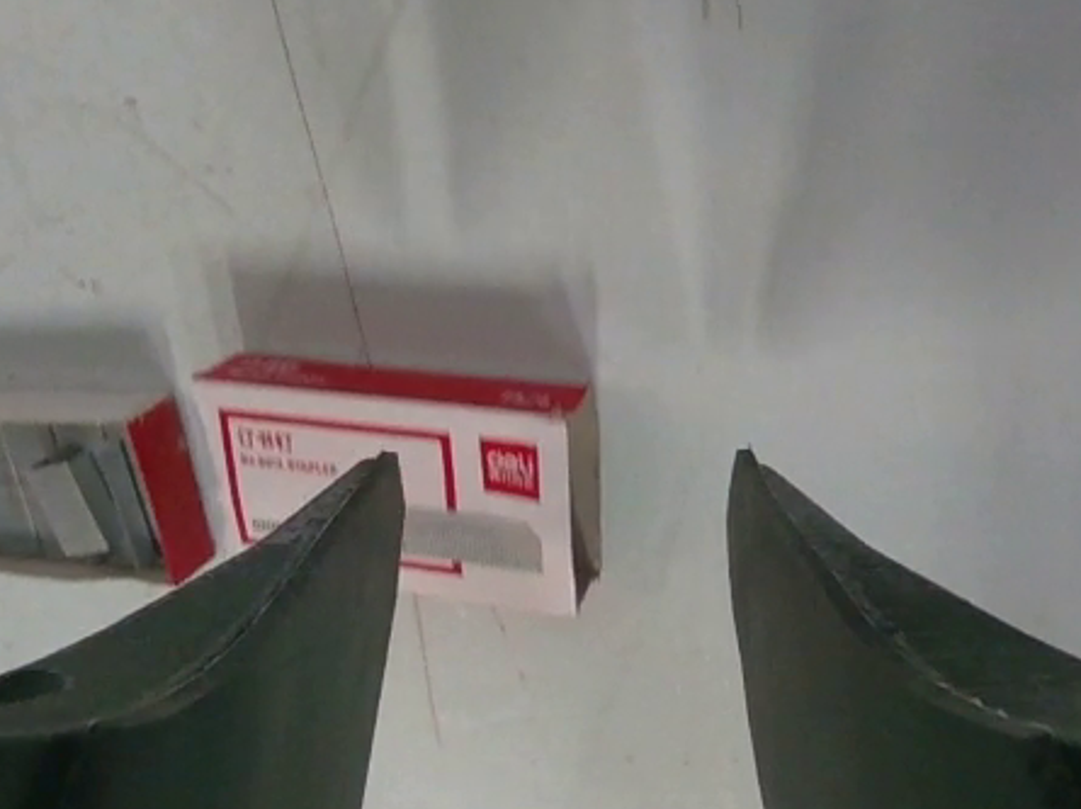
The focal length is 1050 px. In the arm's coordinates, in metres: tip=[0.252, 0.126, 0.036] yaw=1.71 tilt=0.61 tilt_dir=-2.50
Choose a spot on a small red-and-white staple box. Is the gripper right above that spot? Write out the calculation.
Small red-and-white staple box: at (496, 438)
Going straight down, the gripper lands at: (602, 428)
Error right in the picture: about -0.015 m
Error up in the picture: about -0.001 m
Picture right, in the arm's axes = (cos(yaw), sin(yaw)) = (cos(1.71), sin(1.71)) = (-0.139, 0.990)
Picture up, in the arm's axes = (-sin(yaw), cos(yaw)) = (-0.990, -0.139)
Move = error right * picture right + error up * picture up = -0.015 * (-0.139, 0.990) + (-0.001) * (-0.990, -0.139) = (0.003, -0.015) m
Goal = tip + move = (0.252, 0.126) + (0.003, -0.015) = (0.255, 0.111) m
Length of the move = sqrt(0.003^2 + (-0.015)^2) = 0.015 m
Lined up (within 0.02 m)? 0.015 < 0.02, so yes
